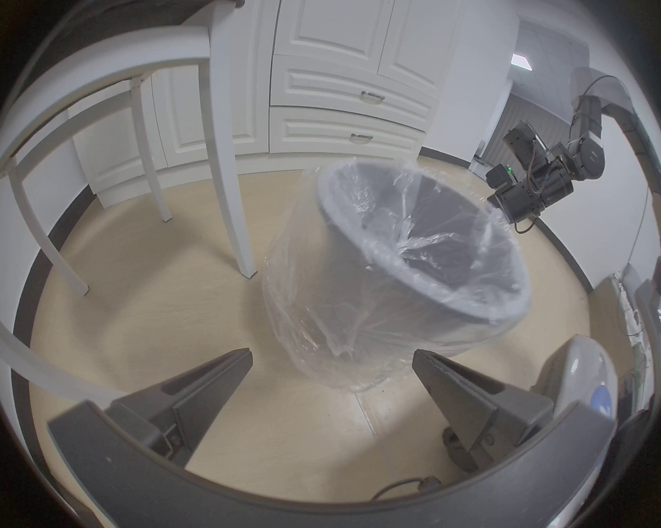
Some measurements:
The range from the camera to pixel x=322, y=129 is 60.8 centimeters.
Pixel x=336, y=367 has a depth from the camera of 26.4 centimeters.
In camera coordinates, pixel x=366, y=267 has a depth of 9.5 centimeters.
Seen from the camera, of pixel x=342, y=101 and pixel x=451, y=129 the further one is pixel x=451, y=129.
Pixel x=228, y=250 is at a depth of 38.4 centimeters.
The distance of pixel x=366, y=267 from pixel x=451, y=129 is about 216.6 centimeters.
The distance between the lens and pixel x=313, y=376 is 25.2 centimeters.
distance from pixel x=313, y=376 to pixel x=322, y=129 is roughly 80.5 centimeters
